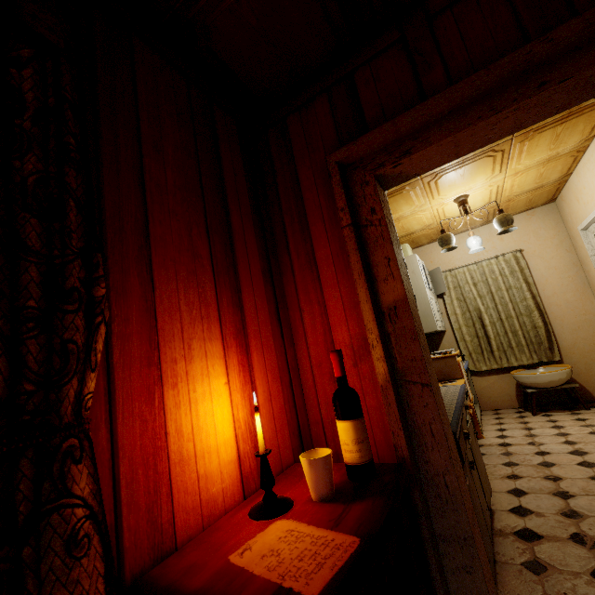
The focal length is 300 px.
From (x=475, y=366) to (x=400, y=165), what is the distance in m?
4.45

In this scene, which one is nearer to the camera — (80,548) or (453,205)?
(80,548)

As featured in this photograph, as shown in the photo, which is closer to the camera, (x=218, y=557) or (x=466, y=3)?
(x=218, y=557)

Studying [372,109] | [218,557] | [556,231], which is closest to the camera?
[218,557]

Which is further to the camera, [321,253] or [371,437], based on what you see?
[321,253]

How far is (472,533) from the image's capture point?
1172 mm

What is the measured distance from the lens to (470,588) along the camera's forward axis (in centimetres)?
115

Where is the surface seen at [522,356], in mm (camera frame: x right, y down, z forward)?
(3416, 895, 4508)

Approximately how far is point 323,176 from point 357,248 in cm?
56

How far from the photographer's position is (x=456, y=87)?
4.23ft

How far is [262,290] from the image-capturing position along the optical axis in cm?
160

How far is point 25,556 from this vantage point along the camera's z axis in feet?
1.70

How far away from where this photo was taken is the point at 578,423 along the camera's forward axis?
346 cm

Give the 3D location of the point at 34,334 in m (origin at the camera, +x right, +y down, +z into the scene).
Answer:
(-0.53, 0.07, 0.60)

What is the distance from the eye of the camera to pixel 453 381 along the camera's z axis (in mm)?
3254

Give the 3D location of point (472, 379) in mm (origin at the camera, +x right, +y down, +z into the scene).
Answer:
(2881, 1353, 4891)

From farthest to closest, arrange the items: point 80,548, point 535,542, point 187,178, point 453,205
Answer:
point 453,205, point 535,542, point 187,178, point 80,548

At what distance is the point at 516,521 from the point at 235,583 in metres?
2.23

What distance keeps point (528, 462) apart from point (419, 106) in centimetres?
319

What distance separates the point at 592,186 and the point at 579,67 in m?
3.22

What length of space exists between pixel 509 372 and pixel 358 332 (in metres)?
4.44

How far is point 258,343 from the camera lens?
1448 mm

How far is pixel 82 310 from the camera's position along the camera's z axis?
26.4 inches
